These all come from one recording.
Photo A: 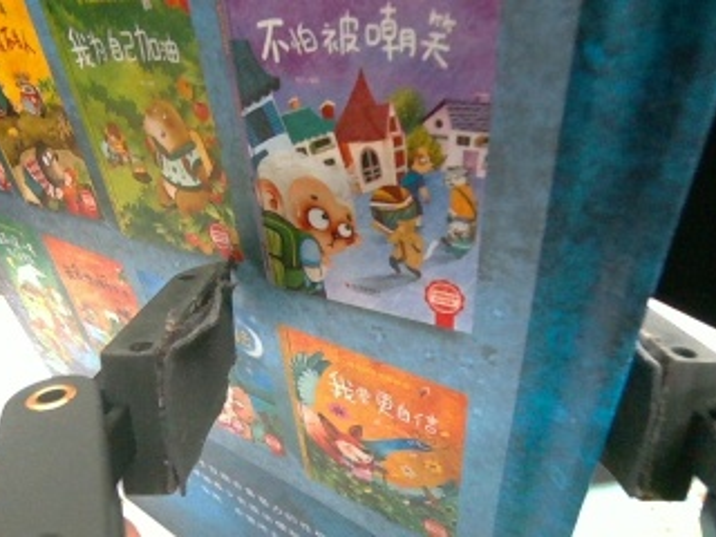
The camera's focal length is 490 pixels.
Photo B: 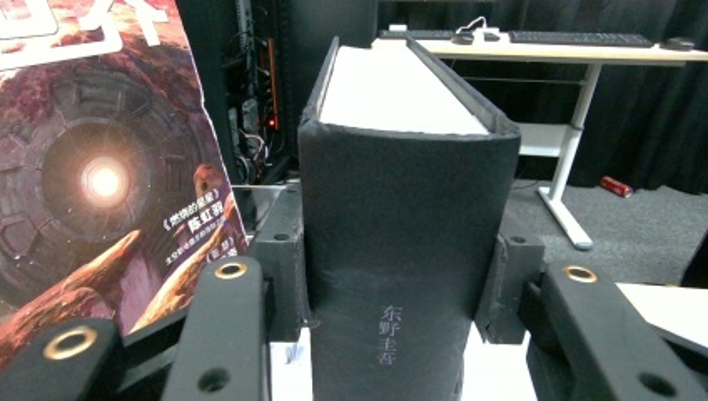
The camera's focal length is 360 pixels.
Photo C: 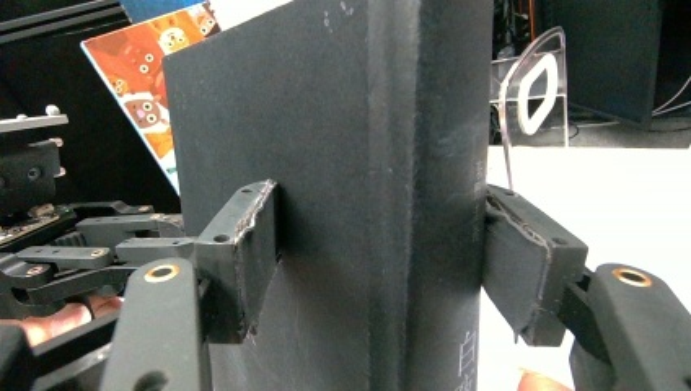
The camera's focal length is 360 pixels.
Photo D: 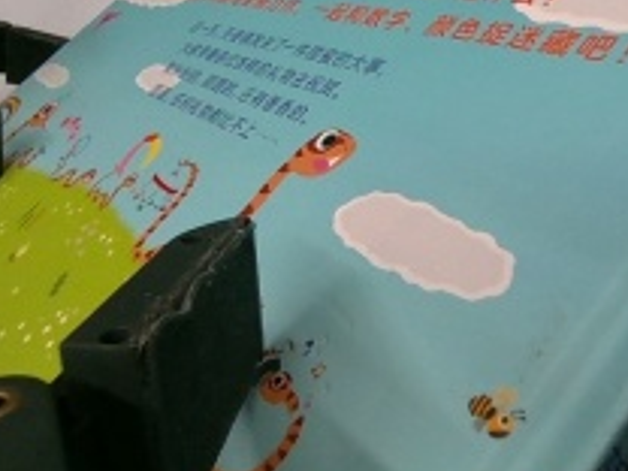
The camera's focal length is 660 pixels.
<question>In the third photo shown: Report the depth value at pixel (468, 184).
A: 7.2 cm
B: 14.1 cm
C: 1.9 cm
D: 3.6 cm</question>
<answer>A</answer>
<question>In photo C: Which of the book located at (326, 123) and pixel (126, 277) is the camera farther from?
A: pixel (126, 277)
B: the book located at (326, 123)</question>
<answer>A</answer>
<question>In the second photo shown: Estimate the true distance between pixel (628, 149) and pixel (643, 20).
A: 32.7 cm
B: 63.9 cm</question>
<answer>B</answer>
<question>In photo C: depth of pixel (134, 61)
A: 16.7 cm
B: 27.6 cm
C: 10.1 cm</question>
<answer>B</answer>
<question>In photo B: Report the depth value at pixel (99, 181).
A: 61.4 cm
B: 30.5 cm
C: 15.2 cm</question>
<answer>C</answer>
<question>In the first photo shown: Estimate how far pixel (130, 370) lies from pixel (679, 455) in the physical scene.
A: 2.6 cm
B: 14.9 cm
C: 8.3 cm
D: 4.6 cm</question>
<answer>C</answer>
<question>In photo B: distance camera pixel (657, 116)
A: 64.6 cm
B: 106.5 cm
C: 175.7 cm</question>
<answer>C</answer>
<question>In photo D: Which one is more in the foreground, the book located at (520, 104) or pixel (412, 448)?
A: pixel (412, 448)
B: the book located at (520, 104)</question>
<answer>A</answer>
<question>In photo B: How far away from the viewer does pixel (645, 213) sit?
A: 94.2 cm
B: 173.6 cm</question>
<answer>B</answer>
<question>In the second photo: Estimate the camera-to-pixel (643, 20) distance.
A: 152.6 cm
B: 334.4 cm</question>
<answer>A</answer>
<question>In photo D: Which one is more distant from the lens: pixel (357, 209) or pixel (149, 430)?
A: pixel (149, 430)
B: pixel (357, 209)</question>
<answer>B</answer>
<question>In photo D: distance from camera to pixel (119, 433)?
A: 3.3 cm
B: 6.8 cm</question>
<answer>B</answer>
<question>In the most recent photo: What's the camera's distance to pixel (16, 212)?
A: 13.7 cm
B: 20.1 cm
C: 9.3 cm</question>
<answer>B</answer>
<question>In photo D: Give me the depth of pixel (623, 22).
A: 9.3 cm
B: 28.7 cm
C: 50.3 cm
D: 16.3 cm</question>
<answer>A</answer>
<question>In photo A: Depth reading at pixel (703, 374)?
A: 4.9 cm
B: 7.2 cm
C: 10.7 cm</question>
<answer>B</answer>
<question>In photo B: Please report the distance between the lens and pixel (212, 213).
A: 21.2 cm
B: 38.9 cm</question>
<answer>A</answer>
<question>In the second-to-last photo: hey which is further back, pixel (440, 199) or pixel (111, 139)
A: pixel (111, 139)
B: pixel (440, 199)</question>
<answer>A</answer>
